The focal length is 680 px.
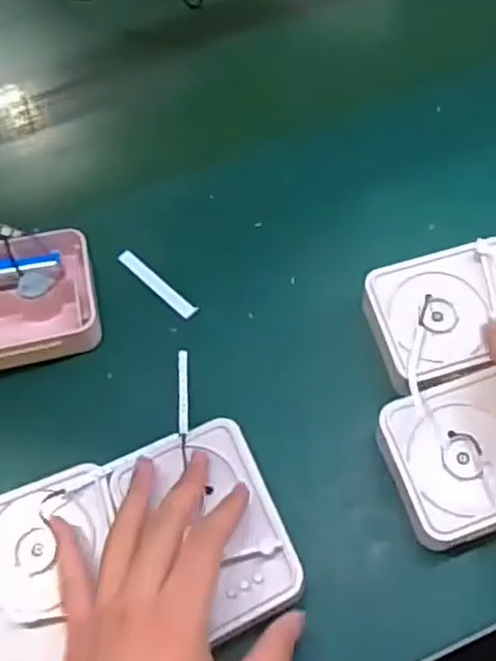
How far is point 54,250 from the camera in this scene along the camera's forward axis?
58.1cm

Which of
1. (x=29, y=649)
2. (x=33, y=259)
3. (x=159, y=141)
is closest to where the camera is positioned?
(x=29, y=649)

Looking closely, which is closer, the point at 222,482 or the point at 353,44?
the point at 222,482

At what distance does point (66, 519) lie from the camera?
1.580ft

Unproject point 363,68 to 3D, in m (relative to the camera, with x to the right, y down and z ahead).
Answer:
(0.157, -0.356, 0.882)

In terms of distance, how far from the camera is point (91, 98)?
81.6 centimetres

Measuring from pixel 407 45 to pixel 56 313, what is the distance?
23.97 inches

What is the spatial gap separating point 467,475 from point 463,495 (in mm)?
13

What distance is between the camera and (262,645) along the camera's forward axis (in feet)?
1.383

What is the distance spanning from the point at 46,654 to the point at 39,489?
9.9cm

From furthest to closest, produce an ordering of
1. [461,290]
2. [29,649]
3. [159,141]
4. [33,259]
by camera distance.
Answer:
[159,141] → [33,259] → [461,290] → [29,649]

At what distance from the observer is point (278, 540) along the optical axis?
460 mm

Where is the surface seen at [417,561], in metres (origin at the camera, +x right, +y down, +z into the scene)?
(0.118, 0.158, 0.492)

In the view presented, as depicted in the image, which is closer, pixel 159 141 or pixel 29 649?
pixel 29 649

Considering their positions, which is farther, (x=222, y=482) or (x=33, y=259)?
(x=33, y=259)

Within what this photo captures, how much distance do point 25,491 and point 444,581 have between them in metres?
0.293

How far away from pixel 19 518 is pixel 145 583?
12.6cm

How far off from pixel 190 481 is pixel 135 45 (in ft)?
1.844

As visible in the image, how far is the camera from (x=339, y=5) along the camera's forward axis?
866mm

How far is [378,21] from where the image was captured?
2.881 ft

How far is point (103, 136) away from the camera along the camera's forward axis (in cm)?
83.9

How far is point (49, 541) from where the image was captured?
48.2cm

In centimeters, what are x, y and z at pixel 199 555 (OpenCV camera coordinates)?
(-2.7, 12.8, 41.7)
